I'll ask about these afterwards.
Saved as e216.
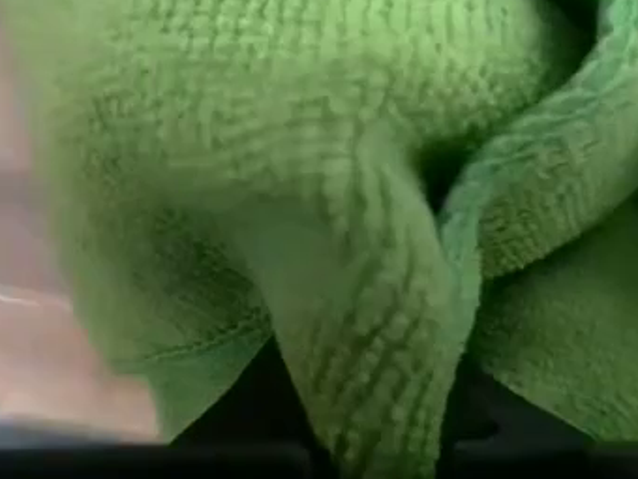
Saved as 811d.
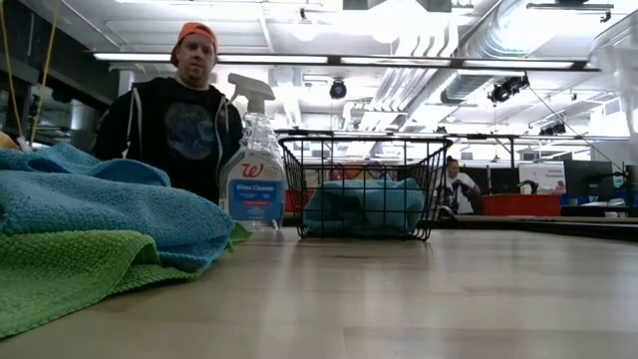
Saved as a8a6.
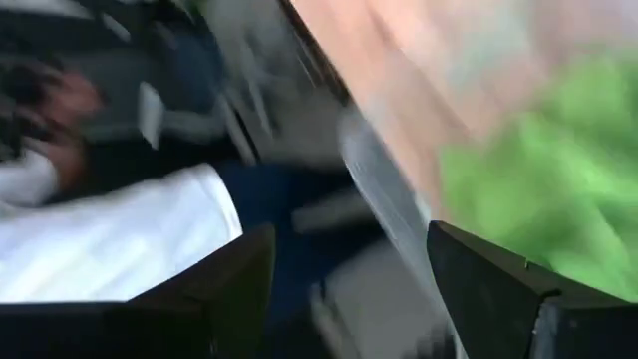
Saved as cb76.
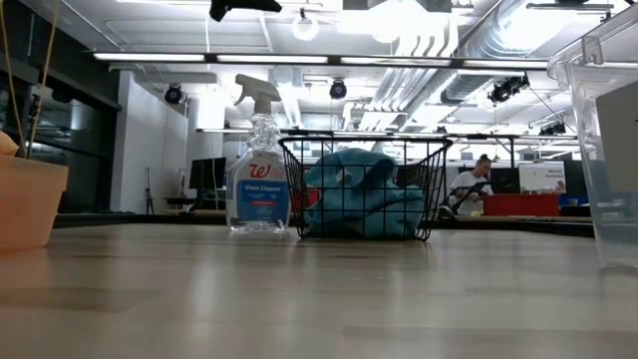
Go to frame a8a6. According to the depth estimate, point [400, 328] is 48.0 inches from the camera.
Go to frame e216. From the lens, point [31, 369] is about 7.6 inches away.
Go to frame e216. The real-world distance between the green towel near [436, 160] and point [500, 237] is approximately 0.6 inches.
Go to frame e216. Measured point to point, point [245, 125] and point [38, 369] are 5.9 inches apart.
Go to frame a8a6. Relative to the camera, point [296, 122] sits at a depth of 57.9 inches.
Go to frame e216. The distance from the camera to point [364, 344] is 2.8 inches.
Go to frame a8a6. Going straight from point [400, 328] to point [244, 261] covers 51.2 inches.
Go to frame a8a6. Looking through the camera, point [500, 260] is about 3.0 inches away.
